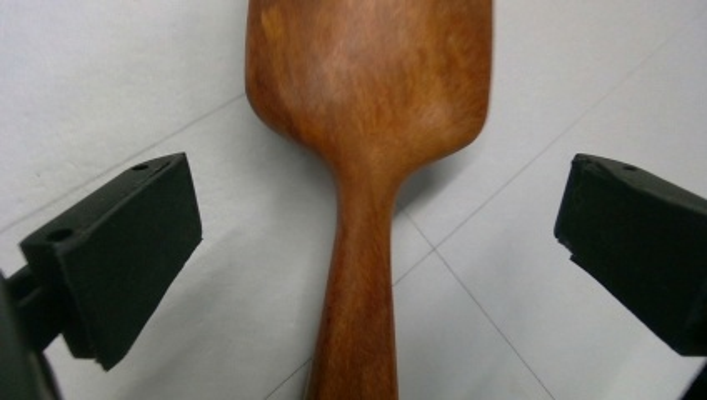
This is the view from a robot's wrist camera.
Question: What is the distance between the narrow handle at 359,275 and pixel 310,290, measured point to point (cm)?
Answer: Approx. 4.2 centimetres.

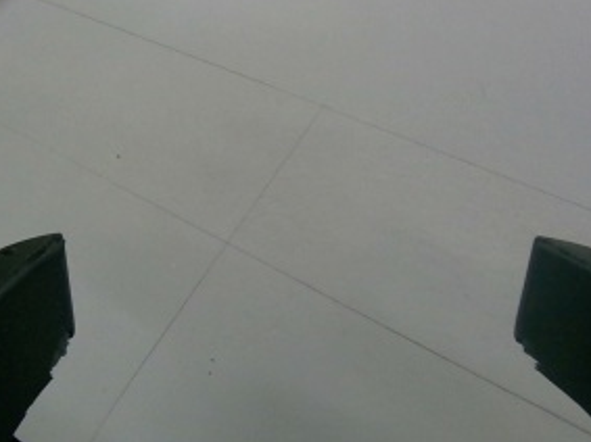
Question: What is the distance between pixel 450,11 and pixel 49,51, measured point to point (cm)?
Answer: Approx. 24.1 centimetres.

